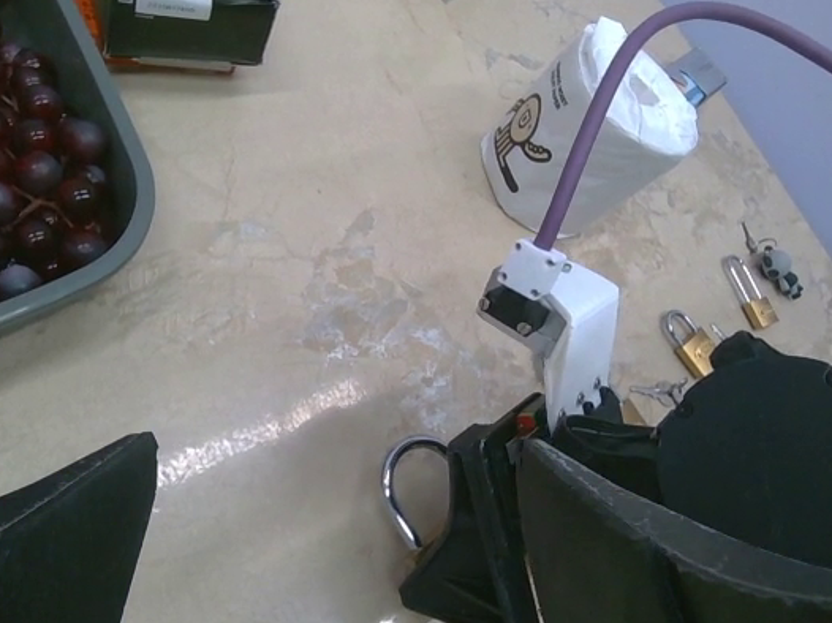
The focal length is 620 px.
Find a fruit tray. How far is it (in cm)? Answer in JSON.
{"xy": [43, 19], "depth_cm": 32.6}
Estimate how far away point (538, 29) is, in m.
0.593
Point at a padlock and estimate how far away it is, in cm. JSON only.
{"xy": [756, 305], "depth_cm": 55.8}
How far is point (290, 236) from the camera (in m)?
0.391
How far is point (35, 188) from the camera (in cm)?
28.7
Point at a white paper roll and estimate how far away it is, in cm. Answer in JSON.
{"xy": [650, 127], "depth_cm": 39.9}
